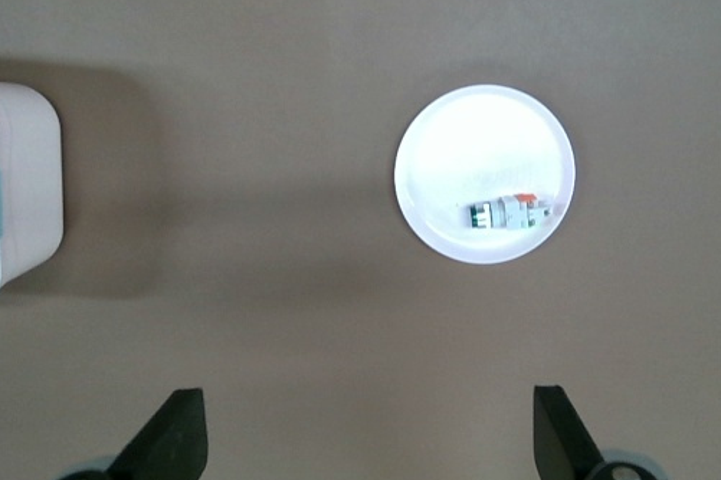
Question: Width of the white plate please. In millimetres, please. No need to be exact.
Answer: ~186 mm

